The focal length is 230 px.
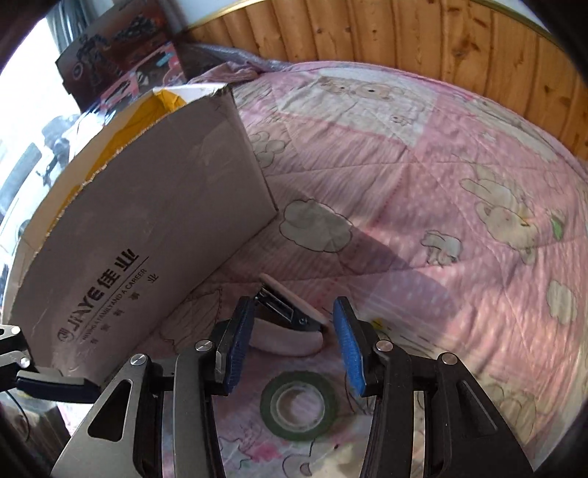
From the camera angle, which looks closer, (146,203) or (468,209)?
(146,203)

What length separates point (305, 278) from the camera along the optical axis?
6.36 inches

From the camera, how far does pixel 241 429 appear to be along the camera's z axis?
0.365ft

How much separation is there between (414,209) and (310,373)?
0.494 ft

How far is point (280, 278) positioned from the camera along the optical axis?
0.166m

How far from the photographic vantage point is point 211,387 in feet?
0.208

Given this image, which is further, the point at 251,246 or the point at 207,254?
the point at 251,246

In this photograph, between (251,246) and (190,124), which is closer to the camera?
(190,124)

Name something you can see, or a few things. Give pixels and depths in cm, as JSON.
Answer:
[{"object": "pink quilt", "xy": [404, 184], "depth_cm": 18.7}, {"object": "green tape roll", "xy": [327, 400], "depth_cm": 11.1}, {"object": "pink stapler", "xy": [282, 342], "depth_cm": 12.6}, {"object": "cardboard box", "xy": [147, 220], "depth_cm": 11.2}]

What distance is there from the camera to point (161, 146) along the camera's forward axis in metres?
0.096

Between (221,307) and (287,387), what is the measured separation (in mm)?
77

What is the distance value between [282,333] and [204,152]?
0.115 meters

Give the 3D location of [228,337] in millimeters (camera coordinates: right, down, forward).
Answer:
(-24, 37, 81)

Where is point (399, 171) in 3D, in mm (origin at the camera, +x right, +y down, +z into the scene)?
(106, -71, 196)

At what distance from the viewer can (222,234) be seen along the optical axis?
6.45 inches

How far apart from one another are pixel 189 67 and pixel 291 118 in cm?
50.7

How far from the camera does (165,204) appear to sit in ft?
0.381

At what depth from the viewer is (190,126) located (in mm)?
100
